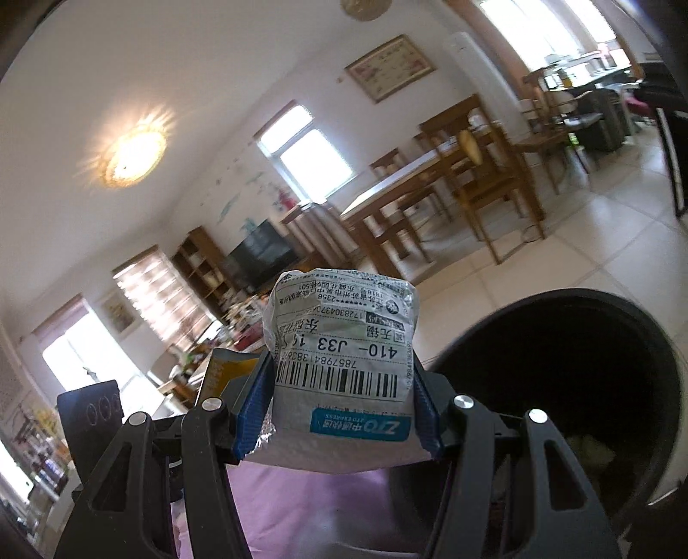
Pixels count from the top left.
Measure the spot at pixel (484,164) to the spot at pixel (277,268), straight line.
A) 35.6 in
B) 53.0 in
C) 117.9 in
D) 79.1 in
C) 117.9 in
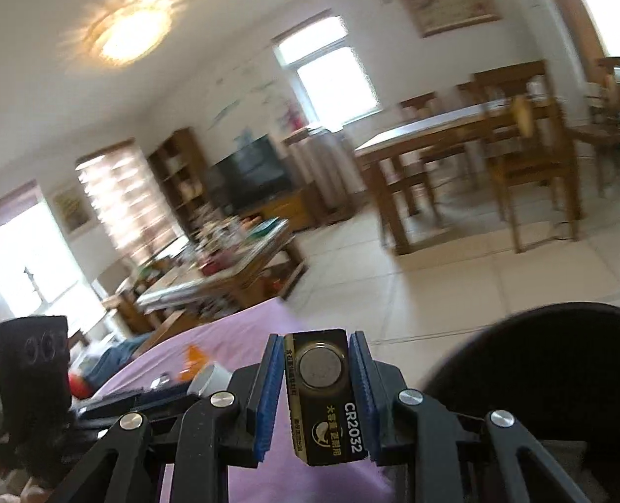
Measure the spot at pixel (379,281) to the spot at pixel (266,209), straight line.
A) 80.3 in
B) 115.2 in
A) 80.3 in
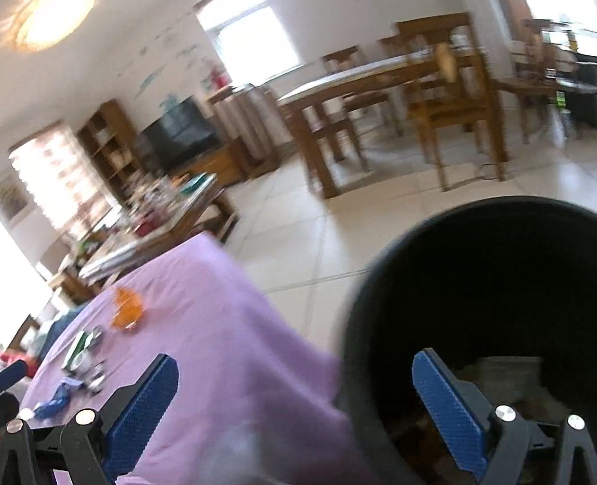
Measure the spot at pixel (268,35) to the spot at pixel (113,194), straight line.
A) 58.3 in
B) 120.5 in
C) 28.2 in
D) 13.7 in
B) 120.5 in
